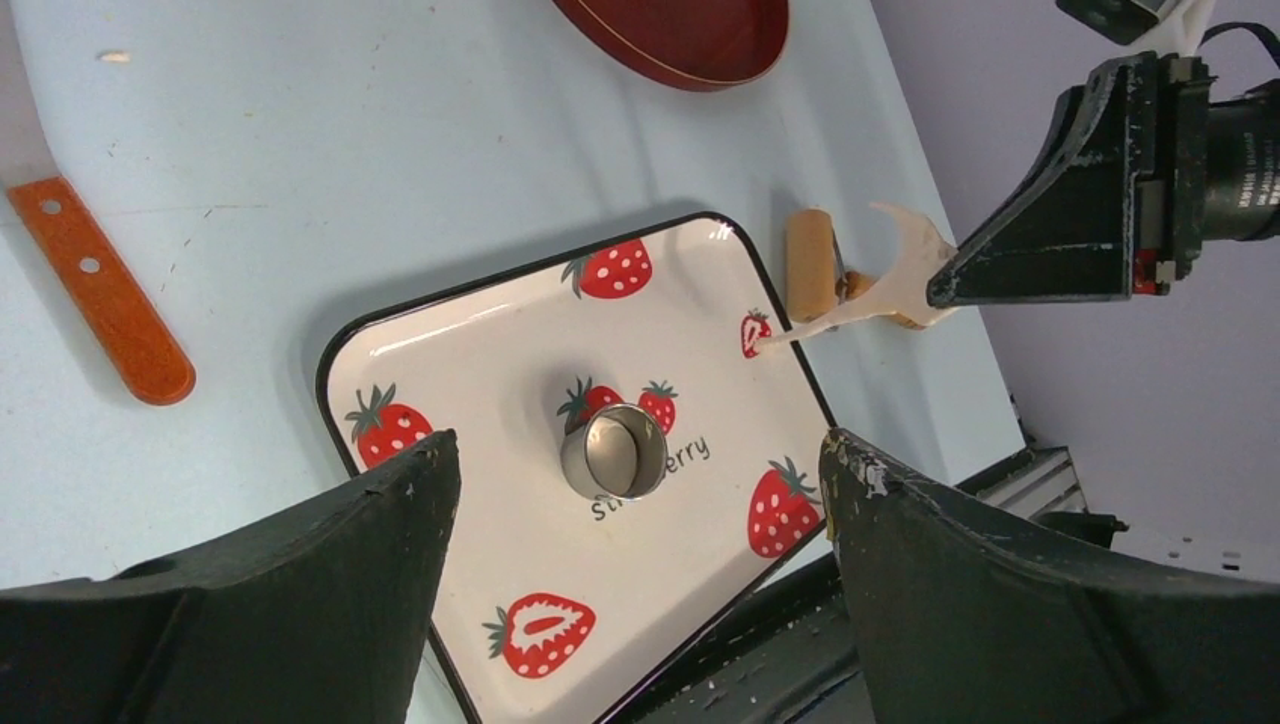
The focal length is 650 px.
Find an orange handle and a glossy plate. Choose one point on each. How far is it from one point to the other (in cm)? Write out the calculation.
Orange handle: pixel (153, 365), depth ≈ 29.5 cm
Glossy plate: pixel (584, 584), depth ≈ 39.9 cm
Offset across the image ≈ 23.2 cm
Depth offset = 39.9 − 29.5 = 10.4 cm
Total distance = √(offset across the image² + depth offset²) = √(23.2² + 10.4²) = 25.4 cm
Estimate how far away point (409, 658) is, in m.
0.118
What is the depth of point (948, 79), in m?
0.795
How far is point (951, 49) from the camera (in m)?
0.786
